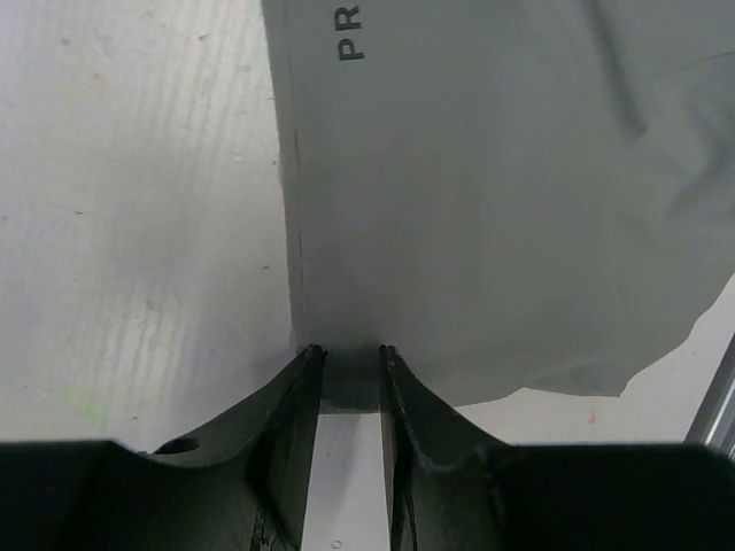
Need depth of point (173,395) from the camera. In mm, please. 144 mm.
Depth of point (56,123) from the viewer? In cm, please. 11.9 cm.
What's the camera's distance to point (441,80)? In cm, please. 13.9 cm.
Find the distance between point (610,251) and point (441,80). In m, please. 0.090 m.
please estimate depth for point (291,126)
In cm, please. 13.3 cm.
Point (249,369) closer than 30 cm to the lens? Yep.
